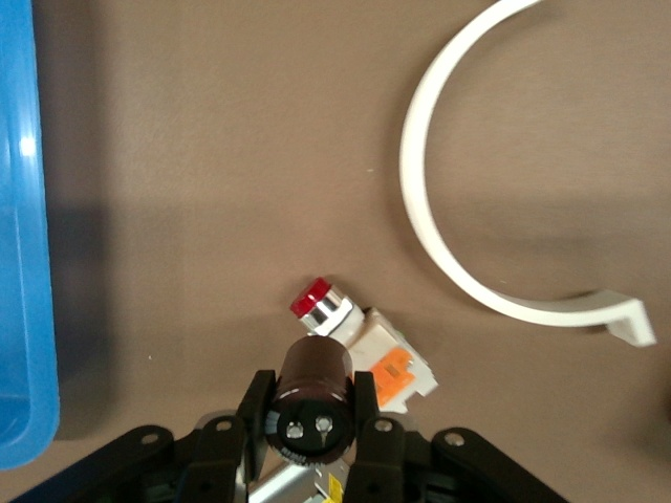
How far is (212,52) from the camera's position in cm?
19.8

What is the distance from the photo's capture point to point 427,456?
11.1 centimetres

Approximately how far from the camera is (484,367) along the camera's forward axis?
225mm

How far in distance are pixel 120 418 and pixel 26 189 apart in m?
0.134

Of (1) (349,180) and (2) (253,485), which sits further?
(2) (253,485)

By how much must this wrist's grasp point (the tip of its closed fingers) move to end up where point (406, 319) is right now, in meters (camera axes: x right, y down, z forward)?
(0.047, -0.028, 0.056)

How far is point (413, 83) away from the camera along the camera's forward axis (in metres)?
0.200

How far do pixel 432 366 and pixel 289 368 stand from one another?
0.360 ft

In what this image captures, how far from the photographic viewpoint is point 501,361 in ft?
0.736

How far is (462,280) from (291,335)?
9.6 cm

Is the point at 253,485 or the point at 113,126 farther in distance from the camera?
the point at 253,485

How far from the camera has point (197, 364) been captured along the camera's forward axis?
226 millimetres

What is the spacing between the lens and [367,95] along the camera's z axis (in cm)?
20.1

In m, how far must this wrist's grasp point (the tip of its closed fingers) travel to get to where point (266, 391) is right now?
0.029

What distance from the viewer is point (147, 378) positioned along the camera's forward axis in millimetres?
227

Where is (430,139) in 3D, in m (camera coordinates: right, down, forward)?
(0.046, -0.058, 0.204)

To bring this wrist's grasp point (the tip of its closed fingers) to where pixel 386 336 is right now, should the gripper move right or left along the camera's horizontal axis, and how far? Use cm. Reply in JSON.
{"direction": "right", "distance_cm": 3.3}

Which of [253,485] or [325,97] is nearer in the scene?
[325,97]

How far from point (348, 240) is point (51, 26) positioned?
0.581ft

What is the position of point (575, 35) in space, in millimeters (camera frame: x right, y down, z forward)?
(114, -107, 195)

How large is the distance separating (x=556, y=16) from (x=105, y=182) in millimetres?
238

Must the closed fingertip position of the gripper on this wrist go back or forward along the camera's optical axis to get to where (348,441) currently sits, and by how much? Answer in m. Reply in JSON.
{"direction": "back", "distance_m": 0.038}

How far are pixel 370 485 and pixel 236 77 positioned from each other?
0.188m

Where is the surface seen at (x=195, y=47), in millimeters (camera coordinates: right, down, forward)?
(-70, -102, 197)

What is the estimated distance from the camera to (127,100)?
20.1cm
